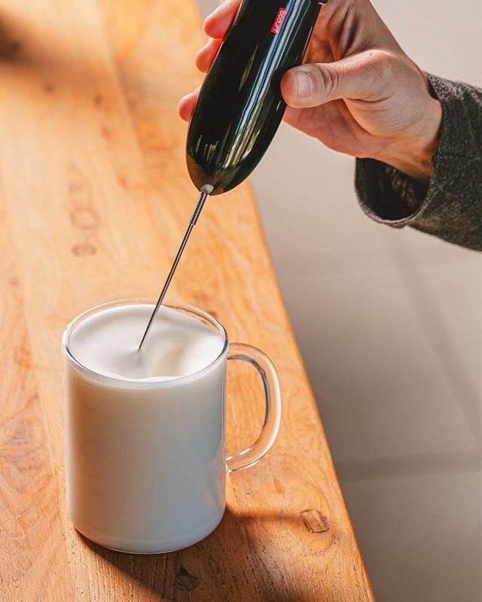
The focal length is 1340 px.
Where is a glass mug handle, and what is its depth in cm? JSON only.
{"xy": [269, 411], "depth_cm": 72.2}
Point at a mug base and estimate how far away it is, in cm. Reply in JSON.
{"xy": [153, 545], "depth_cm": 69.3}
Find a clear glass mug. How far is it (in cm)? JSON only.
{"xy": [154, 447], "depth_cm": 65.9}
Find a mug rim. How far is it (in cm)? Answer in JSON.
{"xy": [137, 381], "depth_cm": 64.3}
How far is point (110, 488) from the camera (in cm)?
67.4
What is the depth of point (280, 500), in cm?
74.7
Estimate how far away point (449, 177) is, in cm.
95.9
